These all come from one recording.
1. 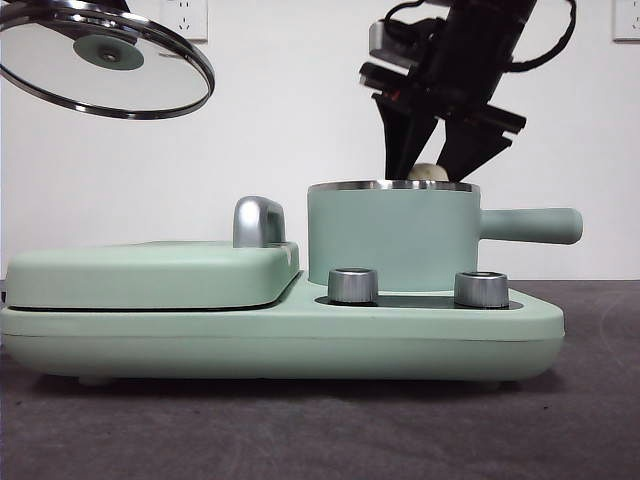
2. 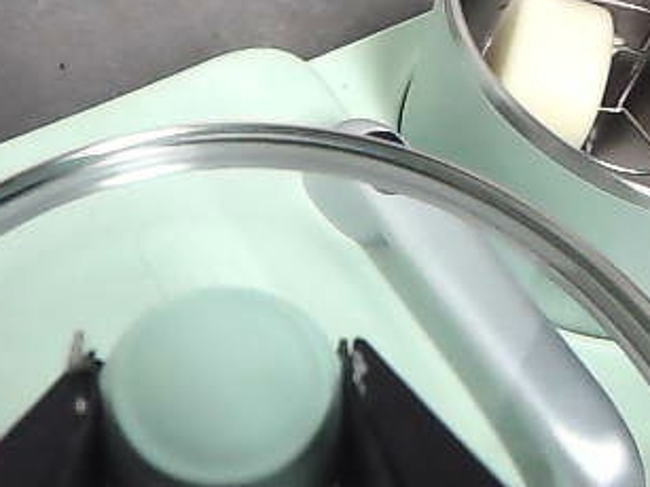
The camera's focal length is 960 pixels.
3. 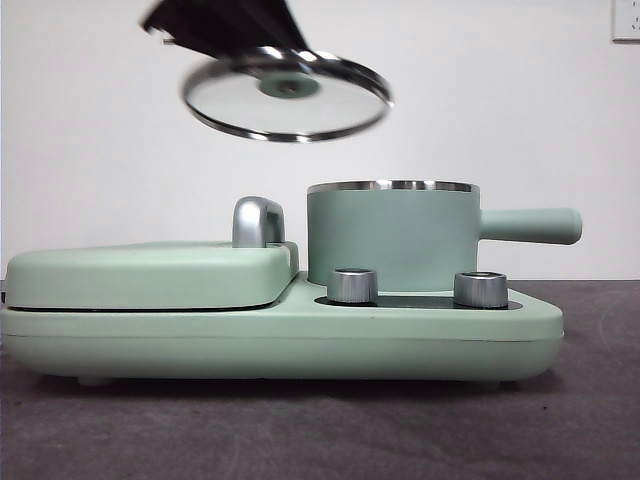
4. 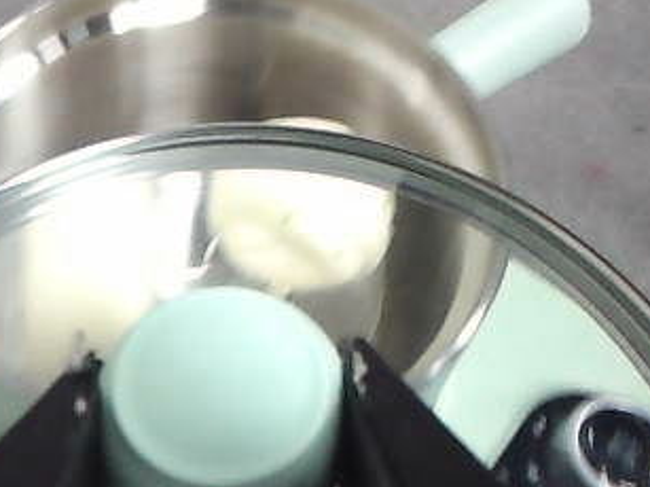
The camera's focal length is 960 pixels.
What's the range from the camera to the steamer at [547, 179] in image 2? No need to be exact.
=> Approx. 302 mm.
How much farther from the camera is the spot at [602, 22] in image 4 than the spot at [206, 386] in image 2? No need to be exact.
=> 397 mm.
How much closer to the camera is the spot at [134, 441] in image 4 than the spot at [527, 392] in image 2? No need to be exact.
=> 174 mm.
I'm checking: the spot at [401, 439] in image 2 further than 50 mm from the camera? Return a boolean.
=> True
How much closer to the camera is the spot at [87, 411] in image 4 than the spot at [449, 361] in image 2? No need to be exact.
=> 204 mm.
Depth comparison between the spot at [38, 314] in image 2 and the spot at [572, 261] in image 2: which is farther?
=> The spot at [38, 314] in image 2.
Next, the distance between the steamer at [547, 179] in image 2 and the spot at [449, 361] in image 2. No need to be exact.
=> Approx. 64 mm.
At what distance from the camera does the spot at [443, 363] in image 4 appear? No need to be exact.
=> Approx. 193 mm.
